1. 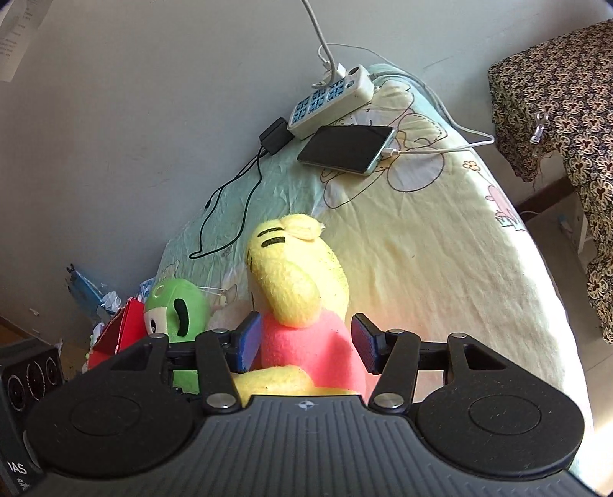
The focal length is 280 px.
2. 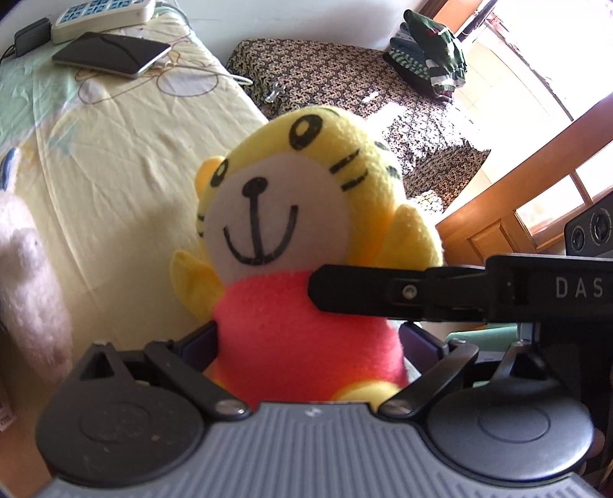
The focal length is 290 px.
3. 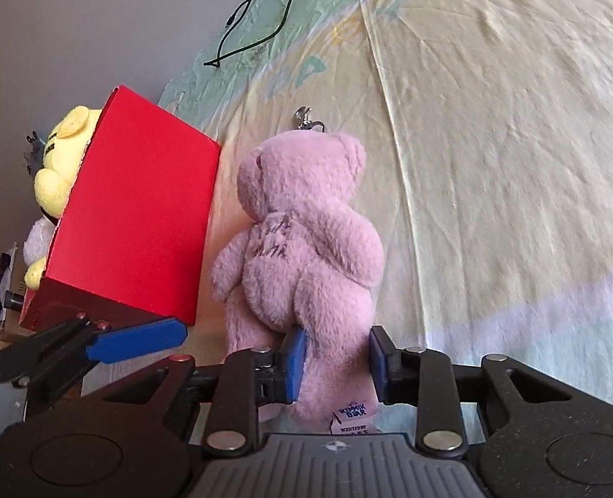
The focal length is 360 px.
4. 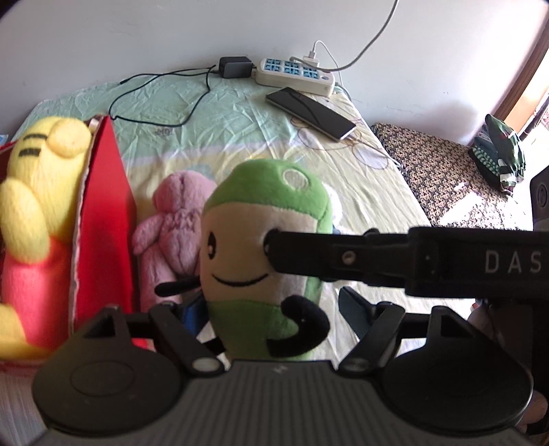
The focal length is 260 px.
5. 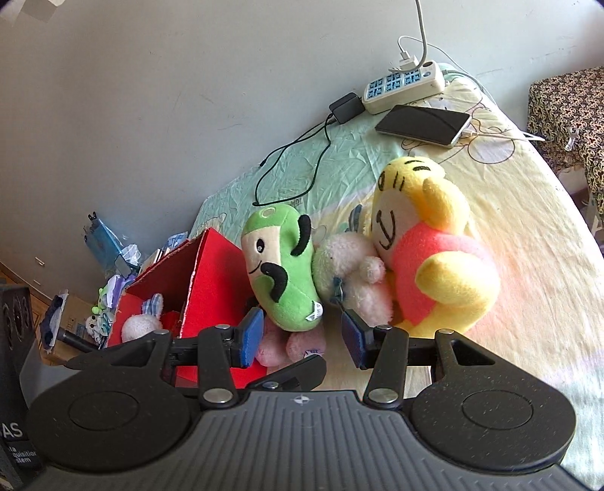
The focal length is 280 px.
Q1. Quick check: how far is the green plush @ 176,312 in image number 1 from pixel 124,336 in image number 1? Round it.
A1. Looks like 12 centimeters.

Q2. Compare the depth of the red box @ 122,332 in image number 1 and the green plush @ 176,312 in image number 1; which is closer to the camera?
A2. The green plush is the nearer one.

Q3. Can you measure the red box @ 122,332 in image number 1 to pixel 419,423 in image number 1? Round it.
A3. I'd say 35 centimeters.

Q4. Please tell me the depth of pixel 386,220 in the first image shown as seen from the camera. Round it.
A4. The camera is 26 centimeters from pixel 386,220 in the first image shown.

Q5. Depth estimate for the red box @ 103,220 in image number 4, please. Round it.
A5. It's about 14 centimeters away.

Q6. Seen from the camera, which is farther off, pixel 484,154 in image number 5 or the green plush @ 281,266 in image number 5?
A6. The more distant is pixel 484,154 in image number 5.

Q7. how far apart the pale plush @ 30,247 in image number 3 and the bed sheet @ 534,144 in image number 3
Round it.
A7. ~45 centimeters

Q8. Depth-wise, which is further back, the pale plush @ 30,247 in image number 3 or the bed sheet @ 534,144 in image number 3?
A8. I'd go with the pale plush.

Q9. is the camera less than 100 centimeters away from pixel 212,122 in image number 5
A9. Yes

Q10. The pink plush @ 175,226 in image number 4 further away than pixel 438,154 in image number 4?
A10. No

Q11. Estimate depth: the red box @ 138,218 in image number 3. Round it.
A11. 27 centimeters from the camera.

